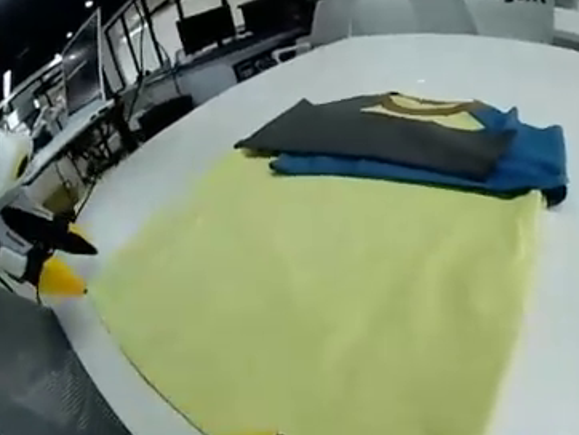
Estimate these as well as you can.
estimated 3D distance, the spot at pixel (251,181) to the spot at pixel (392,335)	23 cm
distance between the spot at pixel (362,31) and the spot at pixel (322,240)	273 cm
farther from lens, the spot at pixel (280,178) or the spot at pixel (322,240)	The spot at pixel (280,178)
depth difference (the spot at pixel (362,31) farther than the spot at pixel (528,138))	217 cm
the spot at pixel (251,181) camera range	35 cm
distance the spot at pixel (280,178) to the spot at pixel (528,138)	25 cm
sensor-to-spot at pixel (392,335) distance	16 cm
